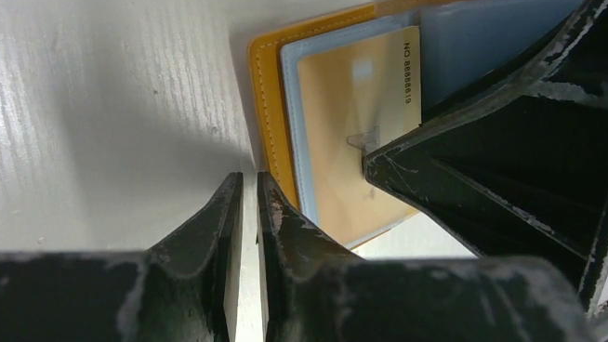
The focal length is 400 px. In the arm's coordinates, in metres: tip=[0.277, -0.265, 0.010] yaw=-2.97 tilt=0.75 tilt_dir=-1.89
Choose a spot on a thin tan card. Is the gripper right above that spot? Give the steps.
Thin tan card: pixel (358, 77)
Spot straight below the gripper: (244, 176)
Error right in the picture: about 0.044 m
Error up in the picture: about 0.036 m
Picture right, in the arm's axes = (cos(yaw), sin(yaw)) = (cos(-2.97), sin(-2.97)) = (-0.985, -0.171)
Picture up, in the arm's axes = (-sin(yaw), cos(yaw)) = (0.171, -0.985)
Move = error right * picture right + error up * picture up = 0.044 * (-0.985, -0.171) + 0.036 * (0.171, -0.985) = (-0.037, -0.043) m
Goal = tip + move = (0.277, -0.265) + (-0.037, -0.043) = (0.240, -0.308) m
Length of the move = sqrt((-0.037)^2 + (-0.043)^2) = 0.057 m
Lined up (within 0.02 m)? 0.057 >= 0.02, so no
